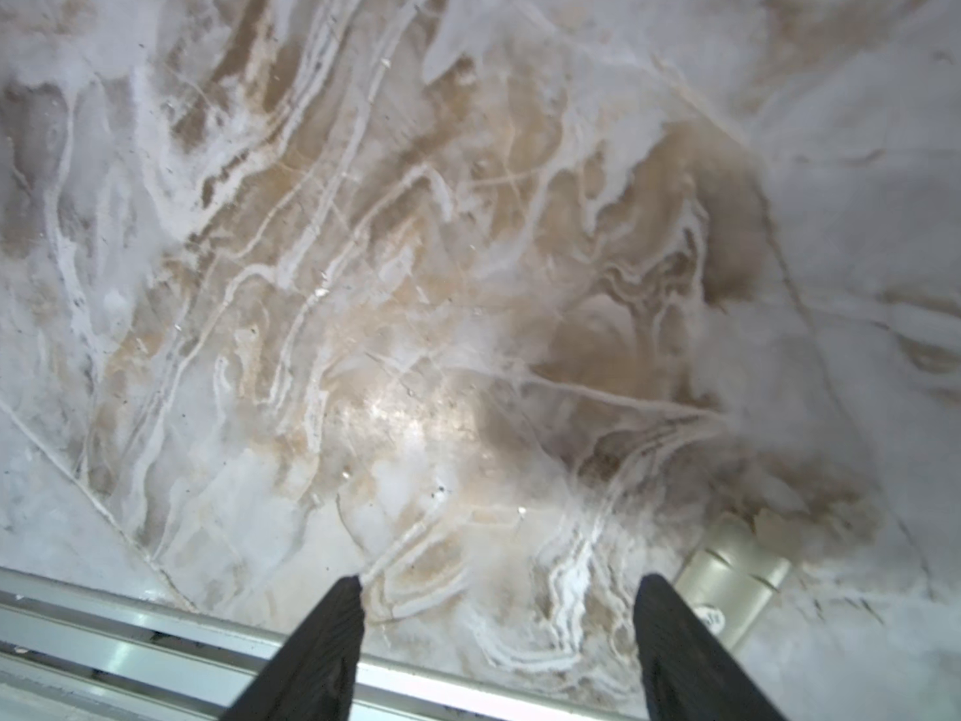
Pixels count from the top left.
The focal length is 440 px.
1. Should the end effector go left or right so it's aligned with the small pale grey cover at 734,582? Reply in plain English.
From the hand's current position, the small pale grey cover at 734,582 is to the right.
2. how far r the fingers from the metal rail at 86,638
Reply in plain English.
The separation between the fingertips and the metal rail at 86,638 measures 24 centimeters.
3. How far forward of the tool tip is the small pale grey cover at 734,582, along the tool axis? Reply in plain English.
The small pale grey cover at 734,582 lies ahead of the gripper tips, along the gripper axis, by 2 centimeters.
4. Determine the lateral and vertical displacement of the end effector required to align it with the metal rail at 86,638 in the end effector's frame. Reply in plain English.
The in-plane displacement from the gripper axis to the metal rail at 86,638 amounts to 19 centimeters left and 12 centimeters down.
